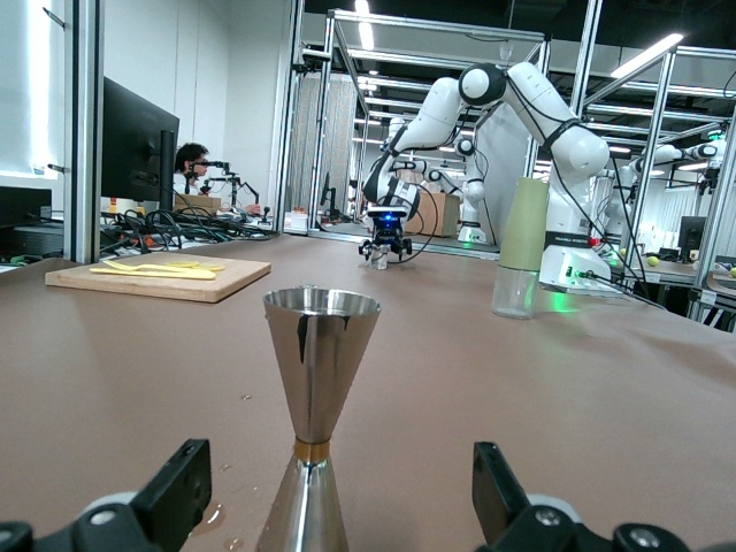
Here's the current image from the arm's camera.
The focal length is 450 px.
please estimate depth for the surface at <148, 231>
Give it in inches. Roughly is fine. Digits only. 47
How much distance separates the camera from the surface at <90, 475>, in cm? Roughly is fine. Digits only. 23
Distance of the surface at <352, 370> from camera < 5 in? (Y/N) N
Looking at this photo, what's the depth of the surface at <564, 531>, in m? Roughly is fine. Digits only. 0.10
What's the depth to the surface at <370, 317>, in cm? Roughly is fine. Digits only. 17
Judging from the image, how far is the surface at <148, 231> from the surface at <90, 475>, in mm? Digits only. 1093
